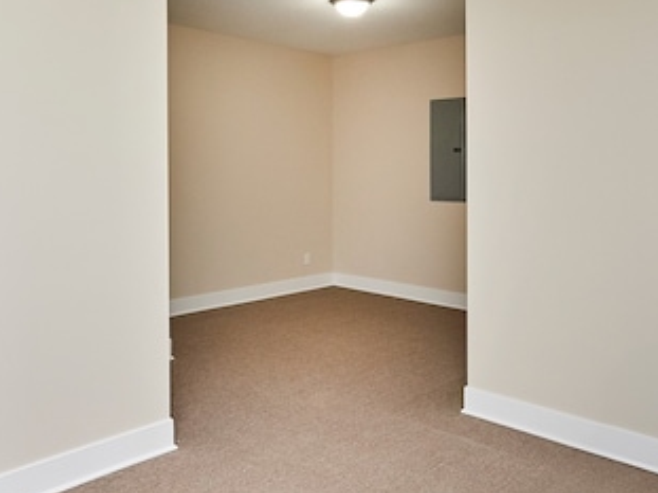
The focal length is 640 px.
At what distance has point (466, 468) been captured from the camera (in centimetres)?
303

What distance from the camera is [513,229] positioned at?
11.4ft

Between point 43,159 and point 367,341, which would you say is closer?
point 43,159

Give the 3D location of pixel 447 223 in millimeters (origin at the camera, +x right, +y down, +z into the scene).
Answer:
(1078, -244, 6353)

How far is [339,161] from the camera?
7.06 meters

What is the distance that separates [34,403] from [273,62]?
4.57 metres

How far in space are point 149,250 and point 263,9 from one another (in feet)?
9.08

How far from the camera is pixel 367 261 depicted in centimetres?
698

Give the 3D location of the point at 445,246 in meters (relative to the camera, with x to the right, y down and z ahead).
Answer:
(1.06, -0.03, 6.37)

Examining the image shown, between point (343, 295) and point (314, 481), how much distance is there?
3.97 metres

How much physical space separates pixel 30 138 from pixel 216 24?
3.35 m

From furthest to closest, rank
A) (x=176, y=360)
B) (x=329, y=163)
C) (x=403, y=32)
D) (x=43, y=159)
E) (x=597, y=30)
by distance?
1. (x=329, y=163)
2. (x=403, y=32)
3. (x=176, y=360)
4. (x=597, y=30)
5. (x=43, y=159)

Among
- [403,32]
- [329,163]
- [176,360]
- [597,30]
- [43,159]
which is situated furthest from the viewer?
[329,163]

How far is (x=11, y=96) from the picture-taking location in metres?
2.25

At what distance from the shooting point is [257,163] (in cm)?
619

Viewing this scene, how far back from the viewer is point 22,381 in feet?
7.89

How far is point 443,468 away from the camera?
3.01m

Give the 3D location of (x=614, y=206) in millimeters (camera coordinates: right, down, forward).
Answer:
(1262, -200, 3158)

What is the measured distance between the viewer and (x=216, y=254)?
594 centimetres

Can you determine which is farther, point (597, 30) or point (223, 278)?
point (223, 278)

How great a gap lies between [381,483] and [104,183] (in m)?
1.70

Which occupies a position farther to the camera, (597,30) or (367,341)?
(367,341)

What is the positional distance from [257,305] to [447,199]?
2059 mm
